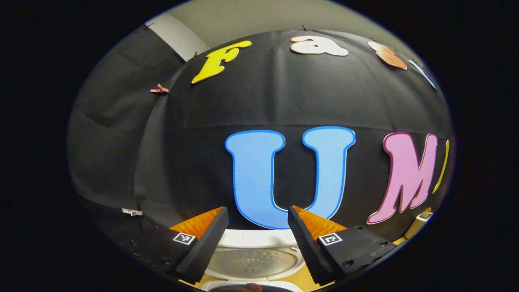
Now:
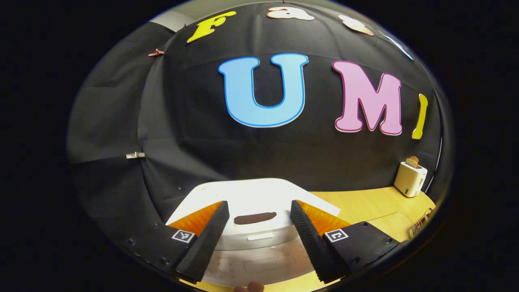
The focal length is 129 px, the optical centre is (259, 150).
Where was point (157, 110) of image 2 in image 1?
[154, 171]
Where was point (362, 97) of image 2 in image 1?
[404, 182]
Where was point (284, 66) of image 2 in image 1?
[320, 152]
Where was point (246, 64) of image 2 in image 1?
[265, 143]
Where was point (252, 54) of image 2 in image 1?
[274, 126]
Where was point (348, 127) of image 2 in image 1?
[379, 218]
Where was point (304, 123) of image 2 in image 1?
hidden
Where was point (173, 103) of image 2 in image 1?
[172, 171]
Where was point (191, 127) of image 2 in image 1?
[192, 208]
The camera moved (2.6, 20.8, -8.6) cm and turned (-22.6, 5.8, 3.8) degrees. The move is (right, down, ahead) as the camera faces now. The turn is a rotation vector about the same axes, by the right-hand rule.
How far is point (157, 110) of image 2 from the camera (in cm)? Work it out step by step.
Same point in image 1: (154, 171)
Lens distortion: too large to triangulate
Estimated depth ≈ 48.0 cm
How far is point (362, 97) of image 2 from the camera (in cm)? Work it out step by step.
Same point in image 1: (404, 182)
Lens distortion: too large to triangulate
Estimated depth ≈ 31.3 cm
